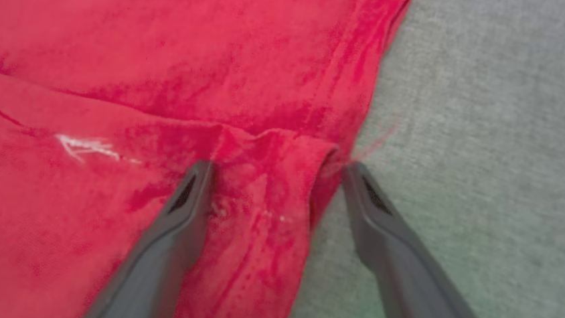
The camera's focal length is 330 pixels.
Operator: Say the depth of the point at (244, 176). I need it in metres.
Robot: approx. 0.102 metres
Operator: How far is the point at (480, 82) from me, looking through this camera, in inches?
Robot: approx. 4.4 inches
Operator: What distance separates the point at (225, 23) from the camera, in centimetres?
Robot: approx. 11.4 centimetres
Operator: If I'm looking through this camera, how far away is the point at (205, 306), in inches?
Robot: approx. 3.7 inches
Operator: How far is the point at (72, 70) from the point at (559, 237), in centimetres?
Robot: approx. 16.8 centimetres
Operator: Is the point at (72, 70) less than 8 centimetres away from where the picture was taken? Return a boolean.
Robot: false
